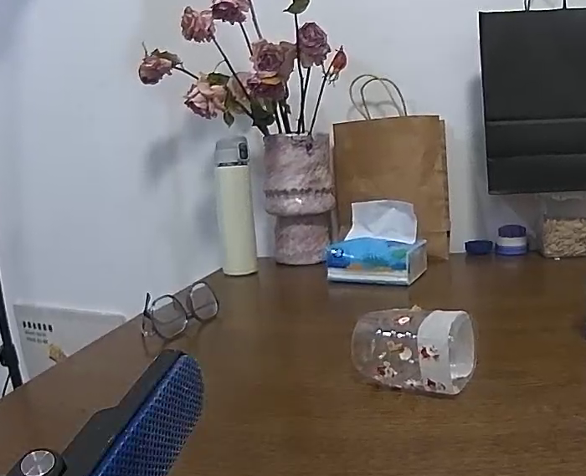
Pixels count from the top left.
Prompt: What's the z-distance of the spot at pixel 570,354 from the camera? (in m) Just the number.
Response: 0.432

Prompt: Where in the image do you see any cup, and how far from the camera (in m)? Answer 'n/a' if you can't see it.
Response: 414,350, 0.392 m

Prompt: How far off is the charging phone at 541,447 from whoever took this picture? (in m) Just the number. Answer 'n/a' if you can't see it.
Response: n/a

